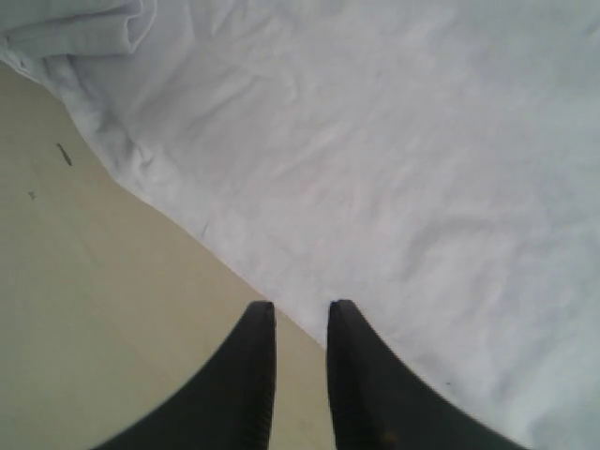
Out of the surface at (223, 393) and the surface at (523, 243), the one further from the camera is the surface at (523, 243).
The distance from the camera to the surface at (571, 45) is 167 millimeters.
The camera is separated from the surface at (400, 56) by 186 millimeters.
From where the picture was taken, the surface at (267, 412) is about 101 millimeters away.
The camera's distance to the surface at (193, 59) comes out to 214 millimeters.
